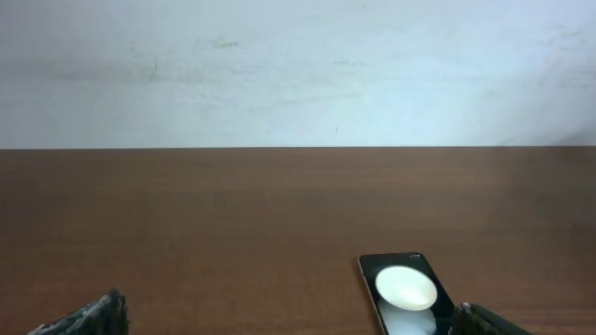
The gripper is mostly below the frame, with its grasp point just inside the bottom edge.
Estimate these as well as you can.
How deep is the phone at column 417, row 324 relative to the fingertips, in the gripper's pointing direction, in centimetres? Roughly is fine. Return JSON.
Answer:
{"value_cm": 14}
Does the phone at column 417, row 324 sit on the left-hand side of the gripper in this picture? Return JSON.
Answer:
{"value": false}
